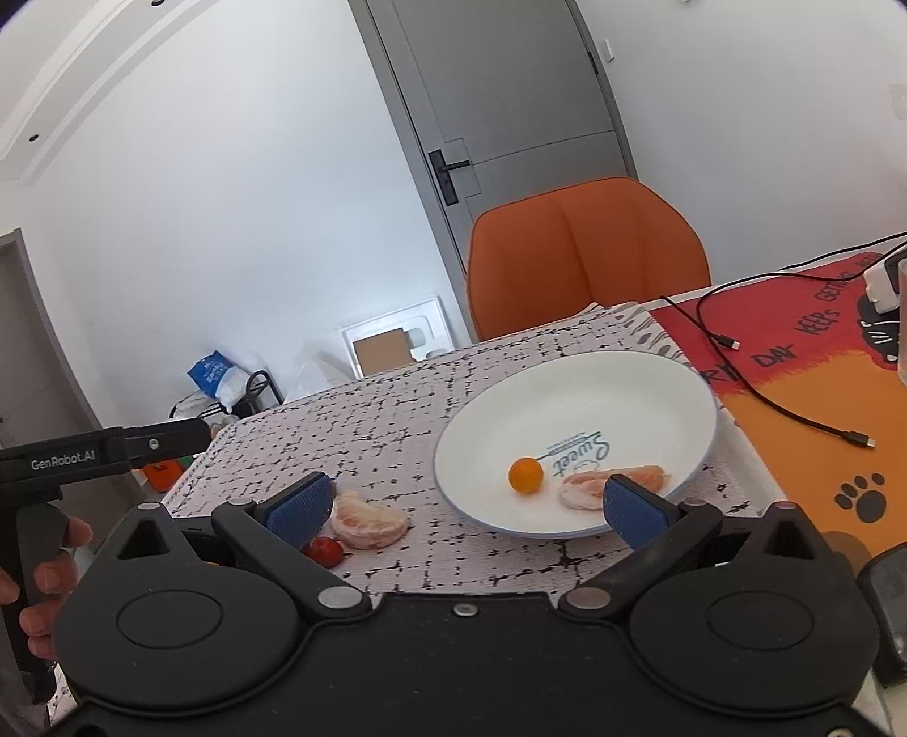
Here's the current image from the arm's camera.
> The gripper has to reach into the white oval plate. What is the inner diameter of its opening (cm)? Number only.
19.3
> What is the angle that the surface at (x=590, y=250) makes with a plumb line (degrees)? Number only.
17
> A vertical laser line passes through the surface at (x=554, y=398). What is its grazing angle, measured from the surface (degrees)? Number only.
54
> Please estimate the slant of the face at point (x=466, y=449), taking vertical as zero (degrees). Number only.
46
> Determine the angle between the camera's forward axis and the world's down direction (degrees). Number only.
67
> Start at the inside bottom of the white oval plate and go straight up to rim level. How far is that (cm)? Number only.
3.4
